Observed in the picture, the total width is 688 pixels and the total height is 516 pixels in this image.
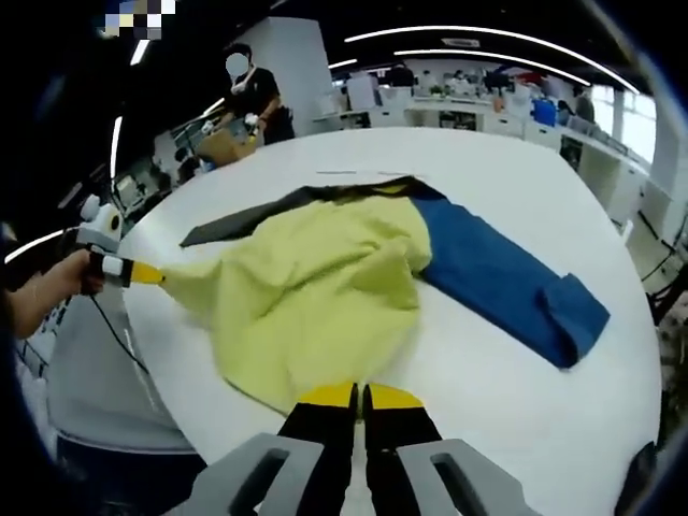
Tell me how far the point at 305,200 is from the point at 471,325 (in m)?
0.363

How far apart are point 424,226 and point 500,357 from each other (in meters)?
0.189

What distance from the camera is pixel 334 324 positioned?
191mm

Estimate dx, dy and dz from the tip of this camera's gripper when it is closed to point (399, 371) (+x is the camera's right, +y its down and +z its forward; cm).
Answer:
(2.6, 2.5, 5.0)

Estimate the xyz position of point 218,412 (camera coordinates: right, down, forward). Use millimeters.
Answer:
(-139, 138, 171)

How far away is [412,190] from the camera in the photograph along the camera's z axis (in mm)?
355

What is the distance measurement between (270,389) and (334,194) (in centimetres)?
33.6

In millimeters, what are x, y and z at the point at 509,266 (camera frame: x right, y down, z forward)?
(176, -12, 220)

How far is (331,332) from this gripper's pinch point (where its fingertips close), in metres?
0.066

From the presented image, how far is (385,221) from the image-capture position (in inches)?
11.50

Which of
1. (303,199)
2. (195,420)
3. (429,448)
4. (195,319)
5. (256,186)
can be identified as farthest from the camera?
(256,186)

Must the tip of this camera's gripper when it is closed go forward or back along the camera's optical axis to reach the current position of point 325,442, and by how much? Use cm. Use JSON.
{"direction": "back", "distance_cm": 6.8}

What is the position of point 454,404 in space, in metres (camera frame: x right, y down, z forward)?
(0.078, 0.101, 0.147)

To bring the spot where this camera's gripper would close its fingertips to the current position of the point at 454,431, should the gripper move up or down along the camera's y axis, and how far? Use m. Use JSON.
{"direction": "down", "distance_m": 0.063}

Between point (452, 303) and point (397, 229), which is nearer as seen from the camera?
point (452, 303)

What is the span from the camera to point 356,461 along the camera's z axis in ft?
0.430

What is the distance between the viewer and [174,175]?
3070mm

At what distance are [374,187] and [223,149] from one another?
124.3 cm

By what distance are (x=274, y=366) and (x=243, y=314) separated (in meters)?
0.072

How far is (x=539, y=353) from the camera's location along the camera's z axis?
150 millimetres

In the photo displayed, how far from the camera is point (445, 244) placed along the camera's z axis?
26.0cm

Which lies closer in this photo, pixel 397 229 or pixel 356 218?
pixel 397 229

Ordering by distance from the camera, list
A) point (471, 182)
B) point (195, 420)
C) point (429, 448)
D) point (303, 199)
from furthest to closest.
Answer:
point (303, 199), point (471, 182), point (195, 420), point (429, 448)

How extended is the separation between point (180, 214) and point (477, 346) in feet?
3.224

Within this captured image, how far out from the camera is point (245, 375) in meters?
0.183

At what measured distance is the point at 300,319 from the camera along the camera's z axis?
20.4cm

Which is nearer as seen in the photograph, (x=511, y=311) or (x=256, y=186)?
(x=511, y=311)
